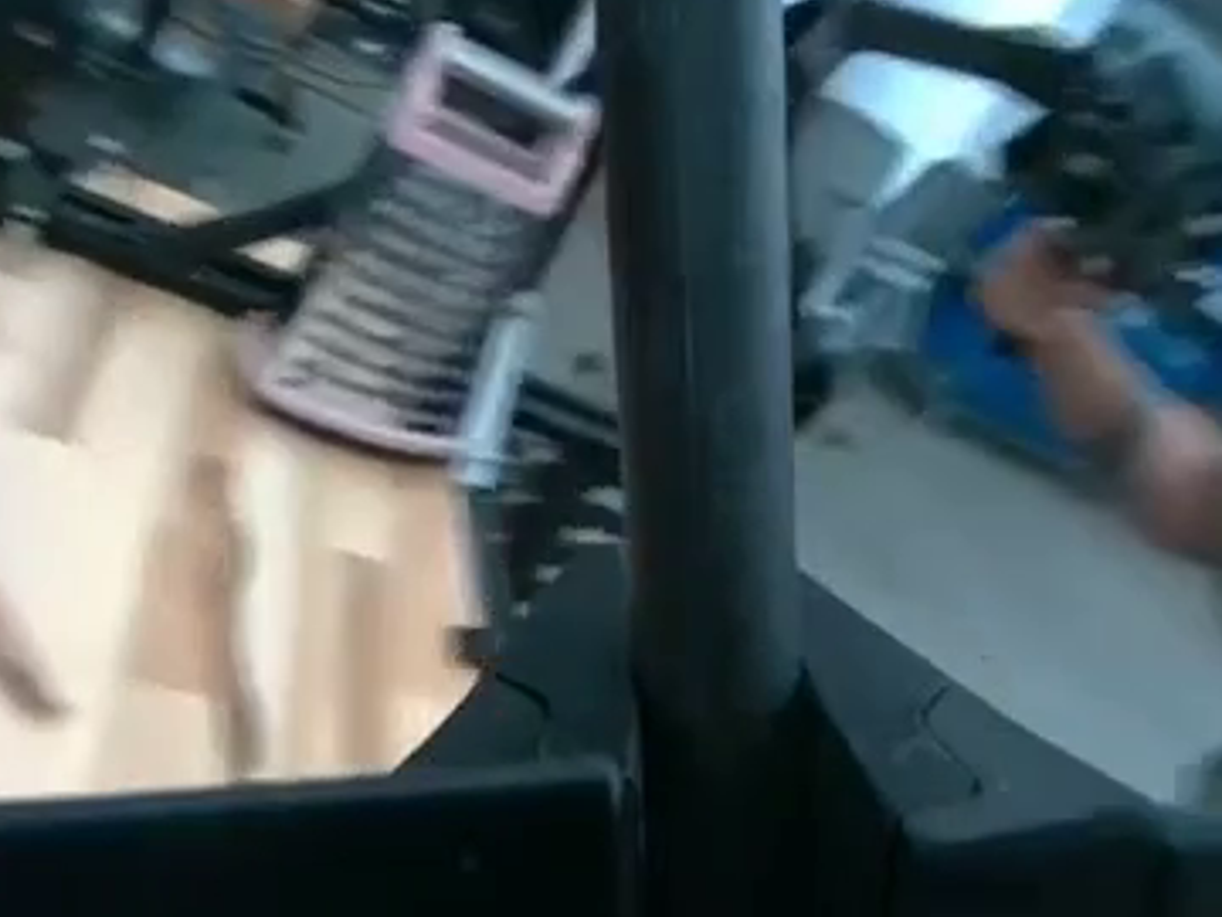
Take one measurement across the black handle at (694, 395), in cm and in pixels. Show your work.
True size ≈ 1.2 cm
Opposite edges: (619, 398), (789, 393)
Apparent size = √((789 − 619)² + (398 − 393)²) = 170 px
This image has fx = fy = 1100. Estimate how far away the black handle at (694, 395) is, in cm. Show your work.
Distance = focal length × true size / apparent size = 1100 × 1.2 / 170 = 7.8 cm
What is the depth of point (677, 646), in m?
0.077
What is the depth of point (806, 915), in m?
0.075
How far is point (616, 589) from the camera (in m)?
0.092
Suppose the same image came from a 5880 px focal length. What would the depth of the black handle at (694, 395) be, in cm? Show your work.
Distance = focal length × true size / apparent size = 5880 × 1.2 / 170 = 41.5 cm
